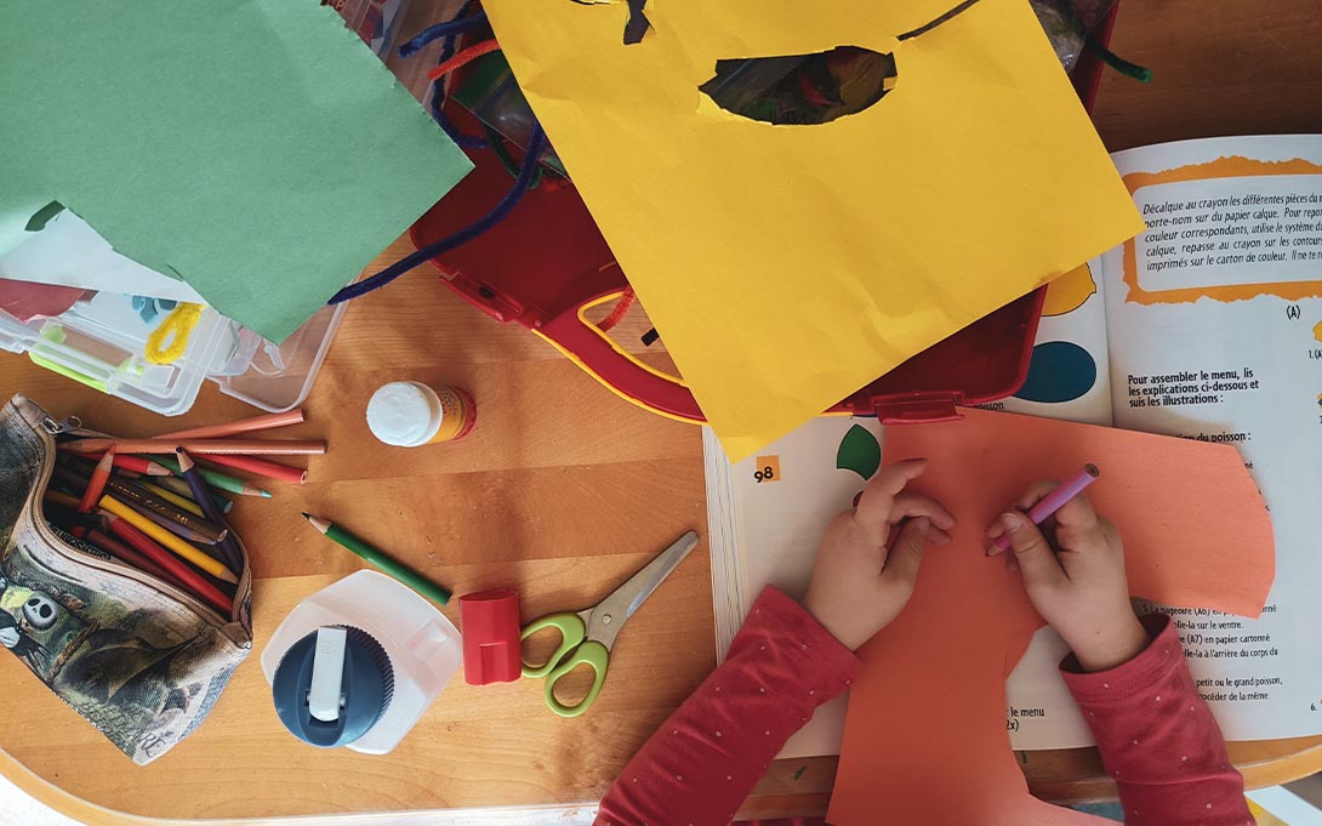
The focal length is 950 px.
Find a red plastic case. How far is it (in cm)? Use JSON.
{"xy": [590, 277], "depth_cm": 50.8}
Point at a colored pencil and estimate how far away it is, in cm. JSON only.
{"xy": [204, 446], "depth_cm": 54.7}
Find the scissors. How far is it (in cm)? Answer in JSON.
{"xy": [599, 628], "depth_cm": 53.7}
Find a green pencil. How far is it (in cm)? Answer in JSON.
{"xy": [381, 559], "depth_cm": 54.3}
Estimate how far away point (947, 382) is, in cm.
50.8
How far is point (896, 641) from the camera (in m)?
0.537
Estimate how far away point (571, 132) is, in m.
0.379
